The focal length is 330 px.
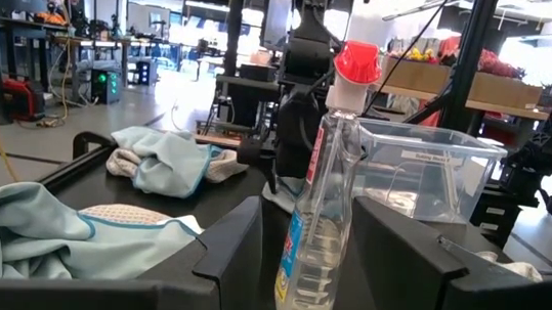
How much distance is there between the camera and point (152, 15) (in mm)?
5037

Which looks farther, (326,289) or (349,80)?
(326,289)

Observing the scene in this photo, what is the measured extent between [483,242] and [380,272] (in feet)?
1.911

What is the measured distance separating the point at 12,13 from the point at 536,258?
5.079 metres

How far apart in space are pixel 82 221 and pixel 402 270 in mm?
370

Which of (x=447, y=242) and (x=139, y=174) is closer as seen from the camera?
(x=447, y=242)

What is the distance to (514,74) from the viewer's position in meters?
2.262

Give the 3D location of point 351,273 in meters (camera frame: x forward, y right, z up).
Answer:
(0.425, 0.098, -0.154)

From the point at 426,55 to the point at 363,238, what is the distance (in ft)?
8.474

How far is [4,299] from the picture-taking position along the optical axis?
35 mm

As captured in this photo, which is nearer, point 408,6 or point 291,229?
point 291,229

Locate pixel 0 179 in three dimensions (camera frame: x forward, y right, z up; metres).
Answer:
(2.219, -1.857, -0.166)

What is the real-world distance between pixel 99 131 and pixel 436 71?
10.420ft

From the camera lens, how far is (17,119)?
133.85 inches

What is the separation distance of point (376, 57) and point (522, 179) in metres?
0.744

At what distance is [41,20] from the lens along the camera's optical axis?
11.579 ft

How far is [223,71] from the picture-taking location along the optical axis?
121.0cm

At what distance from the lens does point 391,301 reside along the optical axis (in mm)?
79

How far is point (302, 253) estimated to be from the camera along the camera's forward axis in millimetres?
283

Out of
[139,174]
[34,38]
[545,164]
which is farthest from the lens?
[34,38]

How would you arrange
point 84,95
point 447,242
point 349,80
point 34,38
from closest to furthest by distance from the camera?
point 447,242
point 349,80
point 34,38
point 84,95

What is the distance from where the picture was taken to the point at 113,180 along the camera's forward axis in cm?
57.0

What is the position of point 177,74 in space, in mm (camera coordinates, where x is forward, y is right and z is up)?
(5268, -1557, 1279)
